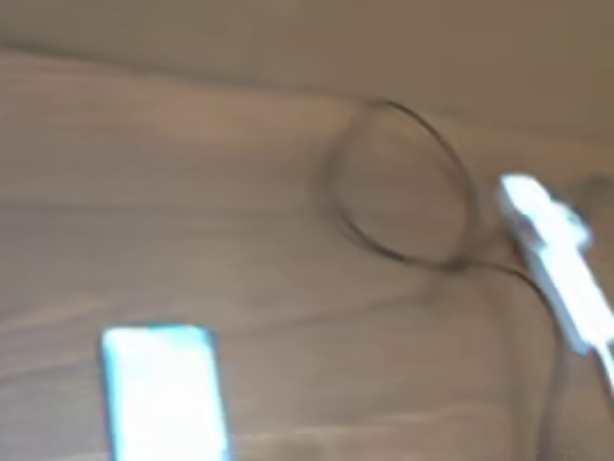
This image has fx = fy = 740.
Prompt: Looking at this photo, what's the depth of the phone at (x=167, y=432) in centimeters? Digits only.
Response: 54.7

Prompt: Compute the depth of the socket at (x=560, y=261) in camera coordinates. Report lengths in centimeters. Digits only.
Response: 78.2

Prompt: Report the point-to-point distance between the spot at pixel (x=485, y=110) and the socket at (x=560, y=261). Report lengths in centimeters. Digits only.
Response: 23.6

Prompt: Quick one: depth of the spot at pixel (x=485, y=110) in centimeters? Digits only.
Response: 91.8

